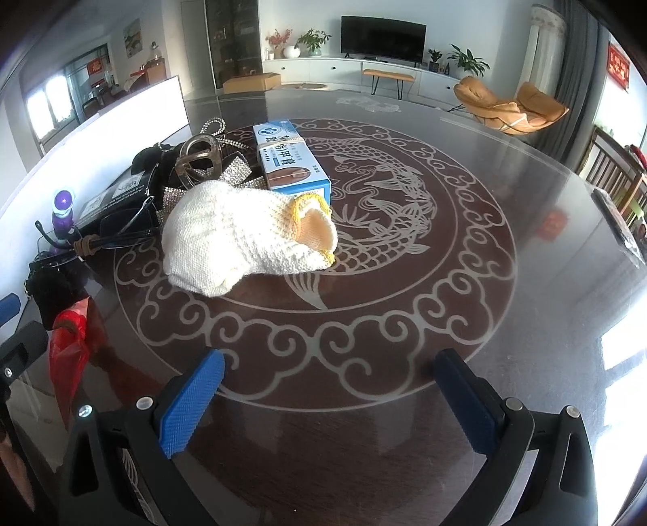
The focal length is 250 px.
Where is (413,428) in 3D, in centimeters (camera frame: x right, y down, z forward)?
(4.0, 7.1, 9.7)

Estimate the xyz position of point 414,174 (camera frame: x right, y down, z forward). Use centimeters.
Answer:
(8.4, -9.9, 21.5)

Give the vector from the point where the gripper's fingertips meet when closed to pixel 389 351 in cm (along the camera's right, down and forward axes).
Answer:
(3.0, 0.1, -1.0)

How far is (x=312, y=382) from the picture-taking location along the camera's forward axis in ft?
0.364

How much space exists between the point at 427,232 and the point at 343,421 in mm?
136

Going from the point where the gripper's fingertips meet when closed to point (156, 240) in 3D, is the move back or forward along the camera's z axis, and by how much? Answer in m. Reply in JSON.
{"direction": "forward", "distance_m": 0.035}

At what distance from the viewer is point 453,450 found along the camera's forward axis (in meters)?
0.087

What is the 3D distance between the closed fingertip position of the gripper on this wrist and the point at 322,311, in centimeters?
1.9

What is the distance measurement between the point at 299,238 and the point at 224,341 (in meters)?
0.069

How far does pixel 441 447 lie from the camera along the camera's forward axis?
0.293ft

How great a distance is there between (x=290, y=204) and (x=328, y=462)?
0.434ft

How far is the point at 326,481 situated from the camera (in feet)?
0.272

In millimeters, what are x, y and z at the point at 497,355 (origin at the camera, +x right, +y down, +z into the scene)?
(99, 45, 115)

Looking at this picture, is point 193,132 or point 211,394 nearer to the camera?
point 211,394

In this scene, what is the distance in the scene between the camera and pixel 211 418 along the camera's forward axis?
0.098 metres

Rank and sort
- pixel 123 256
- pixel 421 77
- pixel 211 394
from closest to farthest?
pixel 211 394 → pixel 123 256 → pixel 421 77

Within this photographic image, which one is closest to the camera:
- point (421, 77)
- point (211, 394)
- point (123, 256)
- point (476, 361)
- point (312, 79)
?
point (211, 394)

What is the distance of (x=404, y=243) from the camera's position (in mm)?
162

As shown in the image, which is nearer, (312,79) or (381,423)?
(381,423)

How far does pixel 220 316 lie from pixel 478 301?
0.512ft

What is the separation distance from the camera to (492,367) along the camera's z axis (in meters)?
0.111

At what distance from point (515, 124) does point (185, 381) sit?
2.102 m

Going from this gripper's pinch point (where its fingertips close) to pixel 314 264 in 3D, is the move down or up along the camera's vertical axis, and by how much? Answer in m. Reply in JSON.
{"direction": "up", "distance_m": 0.043}

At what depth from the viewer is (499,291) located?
5.51 inches

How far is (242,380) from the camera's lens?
0.110 meters

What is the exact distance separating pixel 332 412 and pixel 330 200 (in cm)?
14.8

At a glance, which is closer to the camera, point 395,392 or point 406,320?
point 395,392
